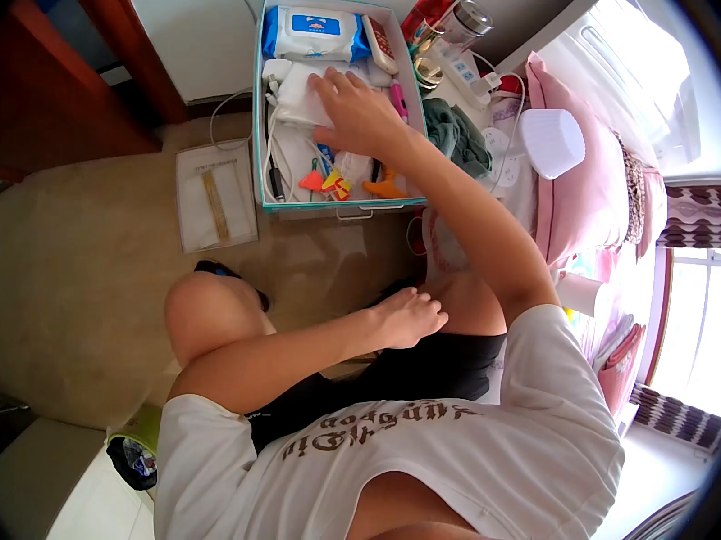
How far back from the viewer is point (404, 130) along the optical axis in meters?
0.286

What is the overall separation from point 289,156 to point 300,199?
68 millimetres

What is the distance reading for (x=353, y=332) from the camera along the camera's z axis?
33.8 centimetres

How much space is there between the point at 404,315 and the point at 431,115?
0.319 m

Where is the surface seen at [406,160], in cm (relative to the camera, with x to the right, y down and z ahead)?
(5.2, -12.0, 28.5)

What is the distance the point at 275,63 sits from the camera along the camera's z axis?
31.7cm

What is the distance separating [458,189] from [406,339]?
21.2 centimetres

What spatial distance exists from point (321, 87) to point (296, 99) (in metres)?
0.047

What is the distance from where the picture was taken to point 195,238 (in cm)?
72.3

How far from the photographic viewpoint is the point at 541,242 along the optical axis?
1.597 ft

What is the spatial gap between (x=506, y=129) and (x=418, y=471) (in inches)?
24.74

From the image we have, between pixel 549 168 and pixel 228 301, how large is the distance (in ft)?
1.621

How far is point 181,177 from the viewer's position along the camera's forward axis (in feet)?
2.320

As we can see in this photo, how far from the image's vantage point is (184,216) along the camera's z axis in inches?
28.03

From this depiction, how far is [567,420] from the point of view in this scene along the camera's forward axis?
178 mm

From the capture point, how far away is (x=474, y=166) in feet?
1.333

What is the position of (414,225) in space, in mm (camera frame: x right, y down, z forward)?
(166, -137, 835)

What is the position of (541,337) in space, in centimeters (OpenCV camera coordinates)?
(20.1, 7.4, 25.1)
